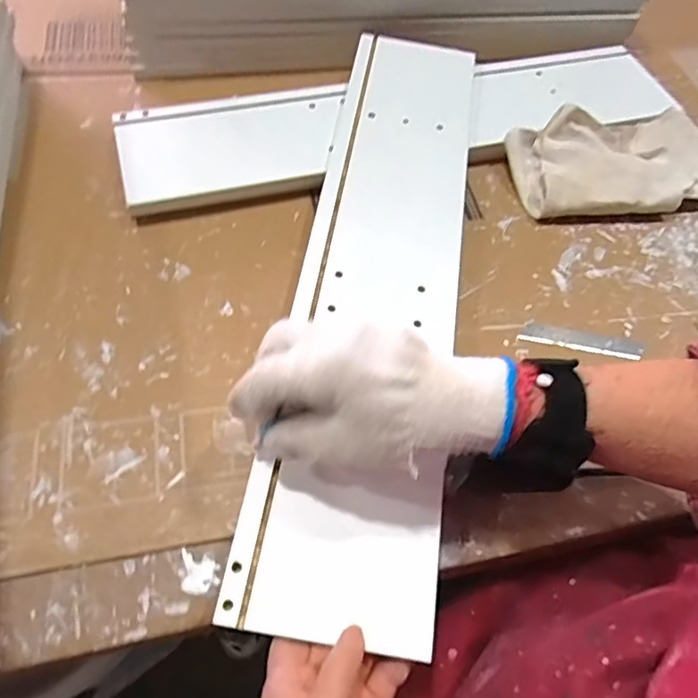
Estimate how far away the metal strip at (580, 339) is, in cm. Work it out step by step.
Opposite edges: (521, 330), (643, 352)
Real span ≈ 10.1 cm
Span in pixels = sqrt((643 - 521)^2 + (352 - 330)^2) = 124 px
Focal length ≈ 570 px
Depth = focal length * real span / span in pixels = 570 * 10.1 / 124 = 46.4 cm
